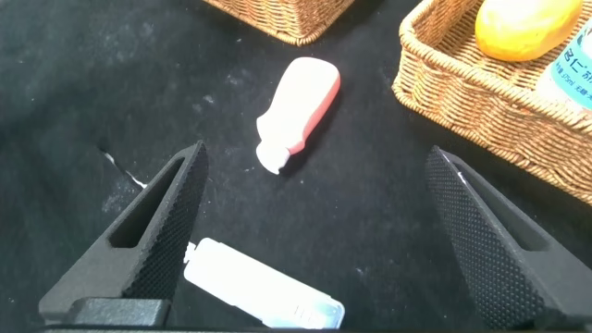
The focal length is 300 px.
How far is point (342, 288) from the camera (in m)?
0.222
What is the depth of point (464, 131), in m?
0.249
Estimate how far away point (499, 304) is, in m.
0.075
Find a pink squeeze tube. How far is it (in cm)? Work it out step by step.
Position in the image: (309, 82)
Edge pixels: (262, 164), (323, 61)
Size in pixels = √((323 - 262)² + (164 - 61)²) = 120 px
Physical size ≈ 11.4 cm
Depth = focal length × physical size / size in pixels = 300 × 11.4 / 120 = 28.5 cm
